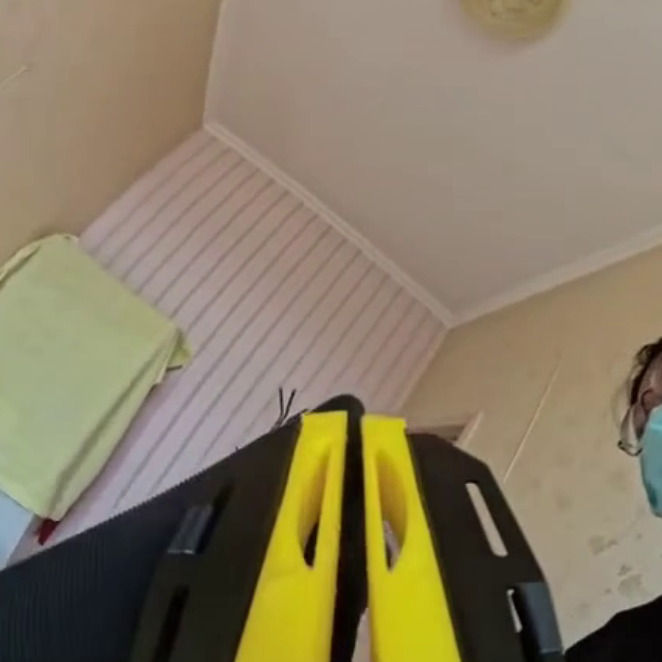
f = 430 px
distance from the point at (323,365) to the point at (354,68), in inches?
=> Close to 66.6 in.
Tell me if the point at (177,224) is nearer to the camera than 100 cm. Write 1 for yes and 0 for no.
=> 0
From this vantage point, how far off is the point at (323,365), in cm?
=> It's about 270.0 cm away.
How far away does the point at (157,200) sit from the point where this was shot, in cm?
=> About 263.7 cm.
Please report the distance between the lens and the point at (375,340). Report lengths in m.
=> 2.899 m from the camera.
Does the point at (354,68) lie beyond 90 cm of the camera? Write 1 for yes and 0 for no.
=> 1
